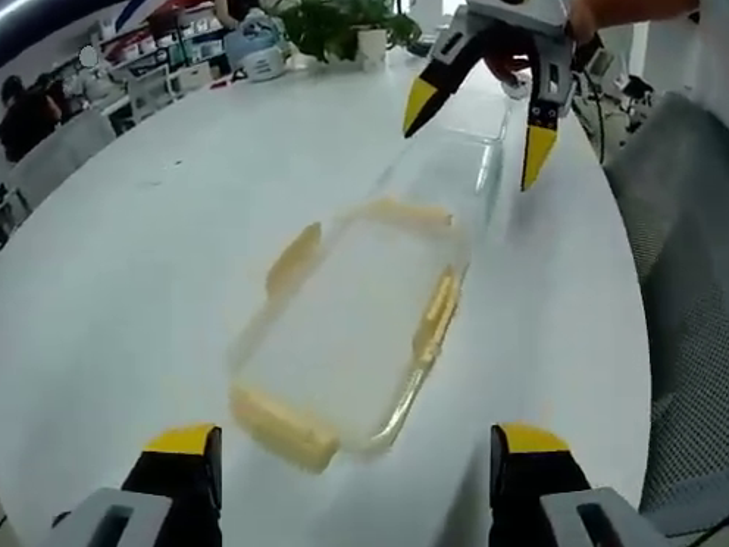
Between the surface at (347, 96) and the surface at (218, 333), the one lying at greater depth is the surface at (347, 96).
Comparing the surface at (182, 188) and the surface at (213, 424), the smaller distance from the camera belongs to the surface at (213, 424).
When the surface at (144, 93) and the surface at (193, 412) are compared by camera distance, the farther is the surface at (144, 93).
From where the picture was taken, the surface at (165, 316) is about 0.207 metres away.
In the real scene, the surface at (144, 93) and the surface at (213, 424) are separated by 2.855 metres, point to point.
